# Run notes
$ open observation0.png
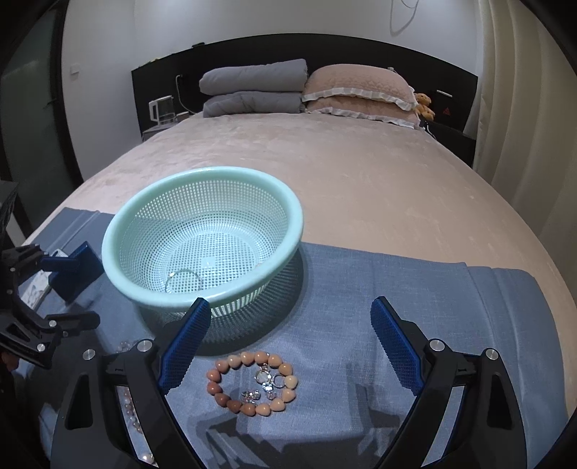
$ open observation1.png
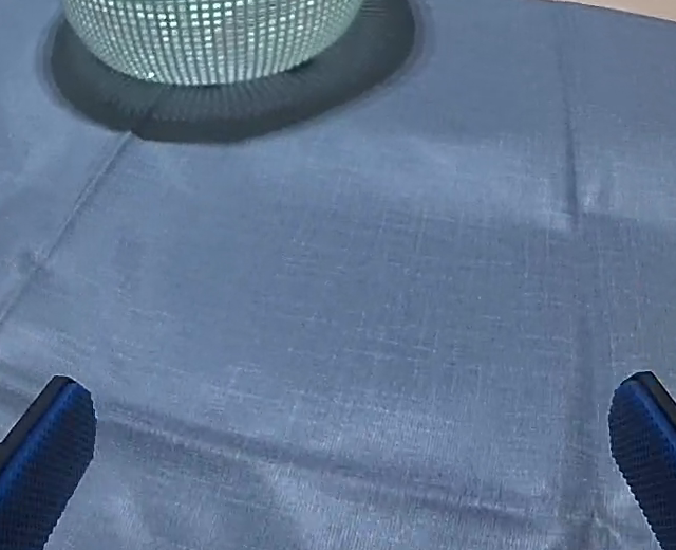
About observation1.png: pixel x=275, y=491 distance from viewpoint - 18 cm.
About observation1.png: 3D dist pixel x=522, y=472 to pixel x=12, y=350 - 17 cm.
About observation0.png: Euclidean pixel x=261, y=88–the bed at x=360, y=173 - 94 cm.
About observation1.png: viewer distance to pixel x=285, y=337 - 21 cm.
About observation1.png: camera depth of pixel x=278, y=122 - 28 cm.
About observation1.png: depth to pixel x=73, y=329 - 21 cm.
